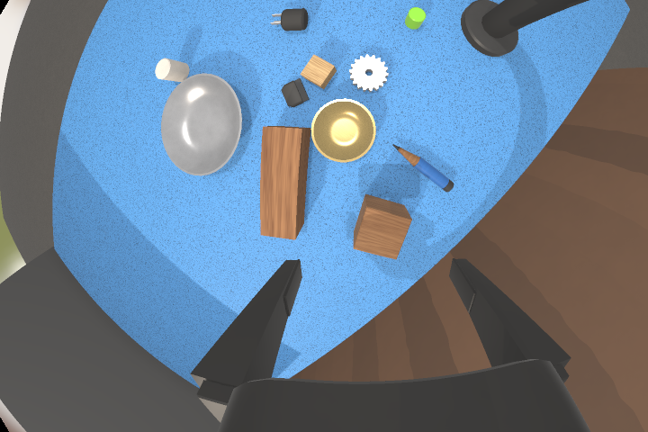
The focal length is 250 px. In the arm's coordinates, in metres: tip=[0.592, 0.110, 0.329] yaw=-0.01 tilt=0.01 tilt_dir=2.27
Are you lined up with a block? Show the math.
Block: pixel (283, 180)
Where the gripper would land: (365, 173)
Error right in the image ≈ -0.098 m
Error up in the image ≈ 0.004 m
Image right, in the arm's axes = (cos(yaw), sin(yaw)) = (cos(-0.01), sin(-0.01)) = (1.000, -0.010)
Image up, in the arm's axes = (-sin(yaw), cos(yaw)) = (0.010, 1.000)
Move = error right · image right + error up · image up = -0.098 · (1.000, -0.010) + 0.004 · (0.010, 1.000) = (-0.098, 0.005) m
New position = tip + move = (0.592, 0.110) + (-0.098, 0.005) = (0.494, 0.115) m
Distance to move = √((-0.098)² + 0.005²) = 0.098 m
Lined up (within 0.02 m)? 0.098 ≥ 0.02, so no
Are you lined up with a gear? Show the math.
Gear: pixel (373, 68)
Where the gripper would land: (365, 173)
Error right in the image ≈ 0.010 m
Error up in the image ≈ 0.141 m
Image right, in the arm's axes = (cos(yaw), sin(yaw)) = (cos(-0.01), sin(-0.01)) = (1.000, -0.010)
Image up, in the arm's axes = (-sin(yaw), cos(yaw)) = (0.010, 1.000)
Move = error right · image right + error up · image up = 0.010 · (1.000, -0.010) + 0.141 · (0.010, 1.000) = (0.011, 0.141) m
New position = tip + move = (0.592, 0.110) + (0.011, 0.141) = (0.603, 0.251) m
Distance to move = √(0.011² + 0.141²) = 0.141 m
Lined up (within 0.02 m)? 0.141 ≥ 0.02, so no
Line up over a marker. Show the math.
Marker: pixel (427, 169)
Where the gripper would land: (365, 173)
Error right in the image ≈ 0.083 m
Error up in the image ≈ 0.010 m
Image right, in the arm's axes = (cos(yaw), sin(yaw)) = (cos(-0.01), sin(-0.01)) = (1.000, -0.010)
Image up, in the arm's axes = (-sin(yaw), cos(yaw)) = (0.010, 1.000)
Move = error right · image right + error up · image up = 0.083 · (1.000, -0.010) + 0.010 · (0.010, 1.000) = (0.083, 0.009) m
New position = tip + move = (0.592, 0.110) + (0.083, 0.009) = (0.675, 0.119) m
Distance to move = √(0.083² + 0.009²) = 0.083 m
Lined up to begin with (within 0.02 m)? 0.083 ≥ 0.02, so no
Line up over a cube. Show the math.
Cube: pixel (381, 227)
Where the gripper would land: (365, 173)
Error right in the image ≈ 0.020 m
Error up in the image ≈ -0.056 m
Image right, in the arm's axes = (cos(yaw), sin(yaw)) = (cos(-0.01), sin(-0.01)) = (1.000, -0.010)
Image up, in the arm's axes = (-sin(yaw), cos(yaw)) = (0.010, 1.000)
Move = error right · image right + error up · image up = 0.020 · (1.000, -0.010) + (-0.056) · (0.010, 1.000) = (0.019, -0.056) m
New position = tip + move = (0.592, 0.110) + (0.019, -0.056) = (0.611, 0.054) m
Distance to move = √(0.019² + (-0.056)²) = 0.059 m
Lined up to begin with (within 0.02 m)? 0.059 ≥ 0.02, so no
